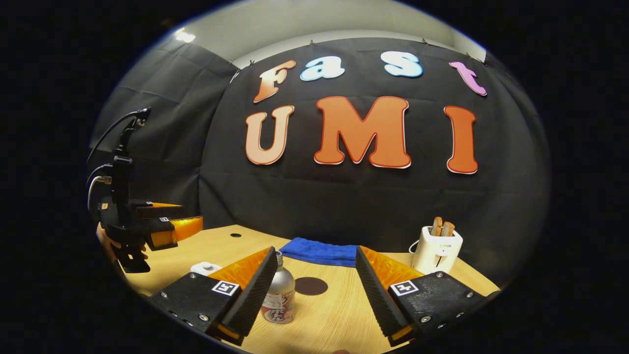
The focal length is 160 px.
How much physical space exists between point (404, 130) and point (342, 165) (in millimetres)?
261

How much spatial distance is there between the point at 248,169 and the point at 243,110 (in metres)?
0.412

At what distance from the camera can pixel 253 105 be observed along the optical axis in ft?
2.362

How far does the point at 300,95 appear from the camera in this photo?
612 millimetres

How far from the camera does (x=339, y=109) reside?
536 mm

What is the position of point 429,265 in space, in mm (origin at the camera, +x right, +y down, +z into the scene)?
(283, 239, 264)

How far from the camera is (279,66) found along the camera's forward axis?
704mm

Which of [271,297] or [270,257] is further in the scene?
[271,297]

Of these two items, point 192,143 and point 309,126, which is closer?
point 309,126

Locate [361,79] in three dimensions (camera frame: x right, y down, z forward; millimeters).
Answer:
(189, -485, 514)

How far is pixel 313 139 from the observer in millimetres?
574

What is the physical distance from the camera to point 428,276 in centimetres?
6.3

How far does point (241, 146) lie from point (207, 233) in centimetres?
49.9

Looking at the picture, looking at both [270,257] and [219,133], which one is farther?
[219,133]

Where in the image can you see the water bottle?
(280, 295)

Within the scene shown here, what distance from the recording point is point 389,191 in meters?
0.488

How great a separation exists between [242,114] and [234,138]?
167 mm

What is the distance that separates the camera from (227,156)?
0.752 meters

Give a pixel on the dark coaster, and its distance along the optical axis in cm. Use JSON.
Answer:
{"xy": [311, 285], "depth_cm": 31.4}
